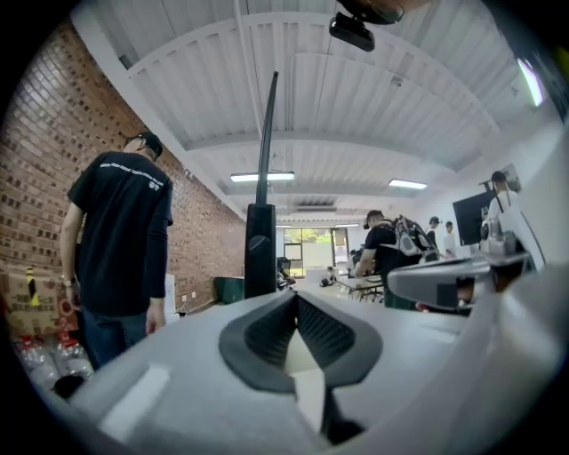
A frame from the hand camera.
The z-distance from the camera to the point at <303, 139> is 1.5 m.
In this image, the depth of the point at <329, 232> is roughly 4.8 m.
The distance of the point at <174, 240> from the point at <223, 163> is about 1.5 m.
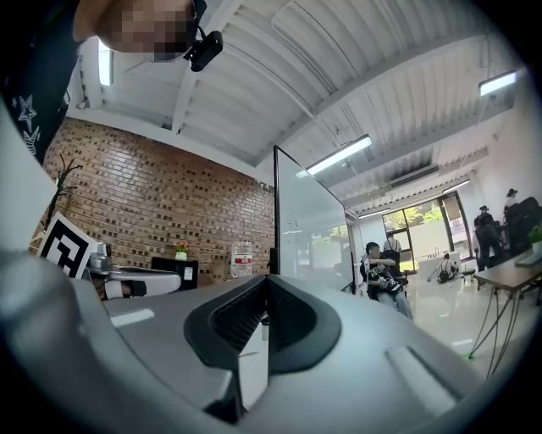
The z-distance from the camera to the point at <312, 123> is 1.3 m.
In this image, the depth of the point at <173, 122> is roughly 1.1 m.
The distance of the point at <230, 187> from the point at <173, 122> is about 1.1 m.
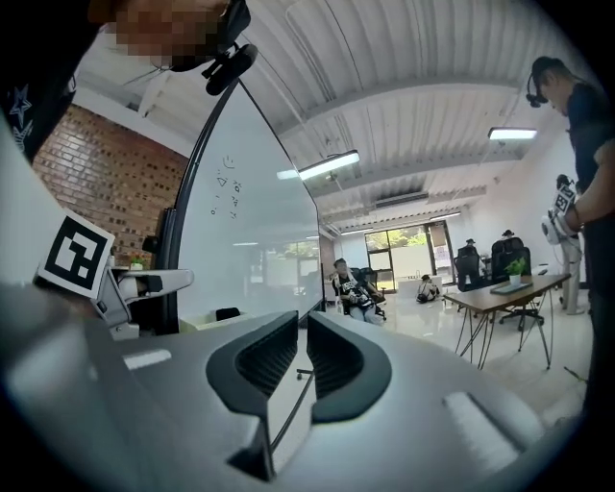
The z-distance from the camera to the point at <286, 136> is 1.4 m.
In this image, the depth of the point at <333, 122> is roughly 1.4 m.
The distance of the point at <402, 193> from the point at <285, 141> is about 2.8 m.
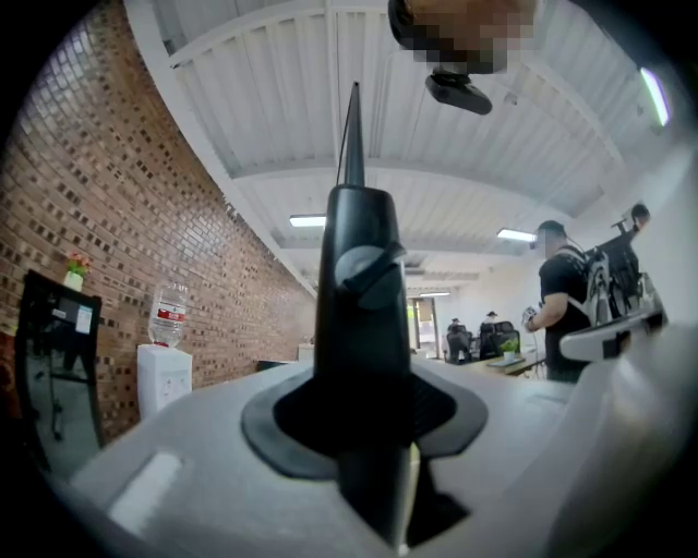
The z-distance from the camera to the point at <450, 288> is 4.8 m.
In this image, the depth of the point at <426, 331> is roughly 4.7 m.
The distance of the point at <490, 347> from the point at <507, 284> is about 2.5 m.
